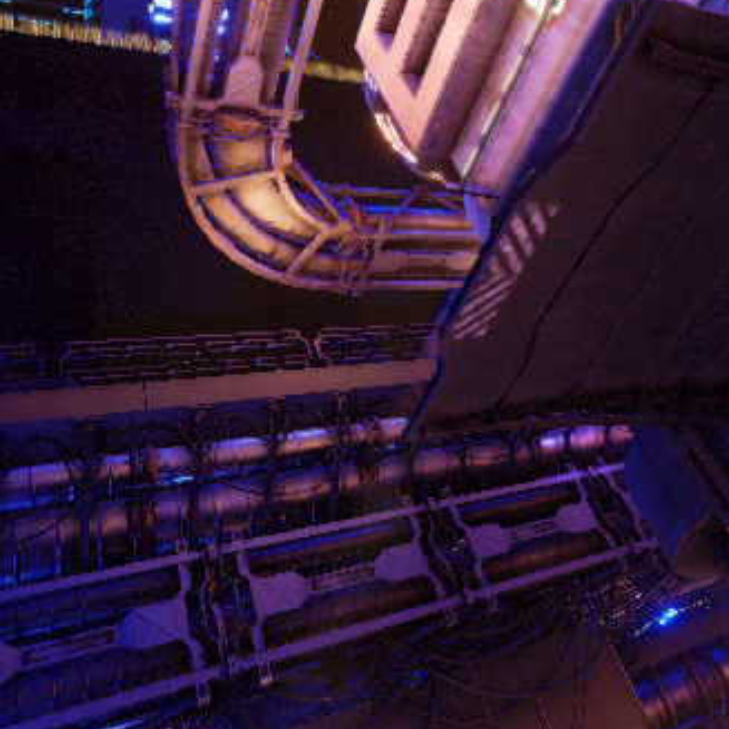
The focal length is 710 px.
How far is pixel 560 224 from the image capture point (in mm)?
4609

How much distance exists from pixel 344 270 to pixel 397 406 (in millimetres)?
5864

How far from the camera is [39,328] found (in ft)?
212

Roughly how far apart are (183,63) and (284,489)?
377 inches

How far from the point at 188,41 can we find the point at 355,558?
11762mm

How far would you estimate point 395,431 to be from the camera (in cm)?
1750

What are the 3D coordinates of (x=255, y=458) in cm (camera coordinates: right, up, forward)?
(-219, -185, 1612)

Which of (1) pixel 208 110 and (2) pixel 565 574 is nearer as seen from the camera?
(1) pixel 208 110

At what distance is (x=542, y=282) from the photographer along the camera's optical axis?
201 inches

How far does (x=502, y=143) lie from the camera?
983cm

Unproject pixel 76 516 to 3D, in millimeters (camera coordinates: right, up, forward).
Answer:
(-5416, -2768, 15414)

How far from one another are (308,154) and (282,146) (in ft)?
191

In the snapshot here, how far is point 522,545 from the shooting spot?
18121mm

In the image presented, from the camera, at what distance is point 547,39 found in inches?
343

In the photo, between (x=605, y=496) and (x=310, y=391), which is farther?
(x=605, y=496)

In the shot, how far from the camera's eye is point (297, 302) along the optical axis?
73778 mm

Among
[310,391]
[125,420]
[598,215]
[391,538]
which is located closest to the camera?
[598,215]

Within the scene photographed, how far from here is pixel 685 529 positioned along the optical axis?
8901 millimetres

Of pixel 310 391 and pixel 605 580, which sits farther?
pixel 605 580

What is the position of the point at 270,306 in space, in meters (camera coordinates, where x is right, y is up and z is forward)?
(-9.28, 6.45, 76.10)

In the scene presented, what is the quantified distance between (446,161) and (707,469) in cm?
899

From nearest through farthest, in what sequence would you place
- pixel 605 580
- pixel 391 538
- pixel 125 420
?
pixel 125 420
pixel 391 538
pixel 605 580

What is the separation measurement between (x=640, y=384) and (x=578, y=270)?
253cm
